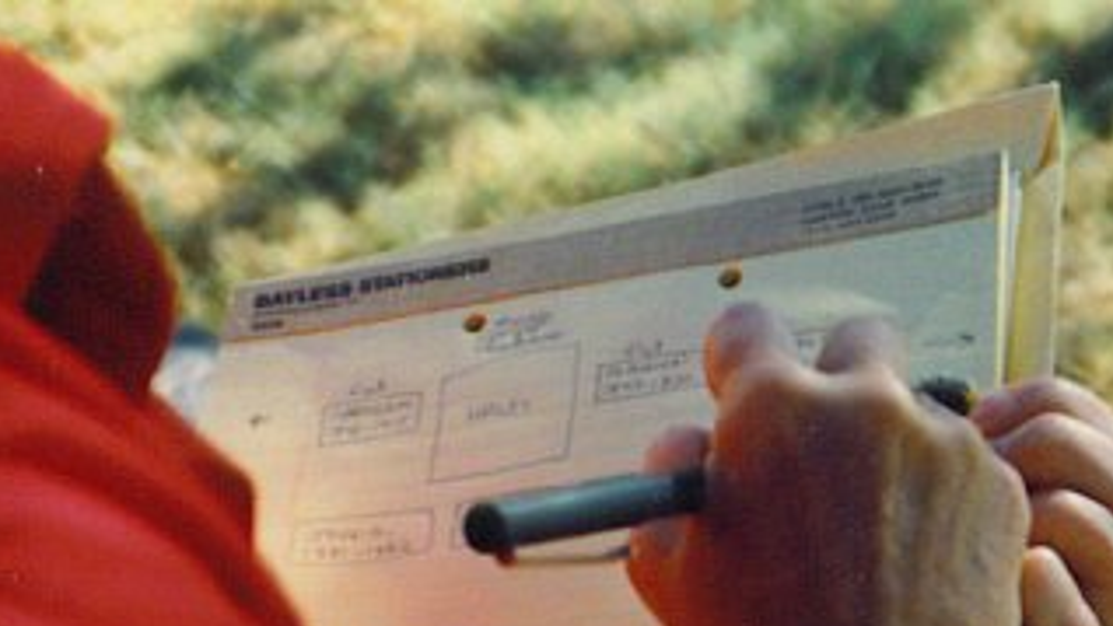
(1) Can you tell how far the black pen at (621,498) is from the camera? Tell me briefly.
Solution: 82.4 cm or so.
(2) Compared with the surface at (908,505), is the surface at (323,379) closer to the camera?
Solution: Nope.
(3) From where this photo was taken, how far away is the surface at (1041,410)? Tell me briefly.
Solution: Somewhere near 90.0 cm.
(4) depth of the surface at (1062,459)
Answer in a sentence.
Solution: I'd say 90.3 cm.
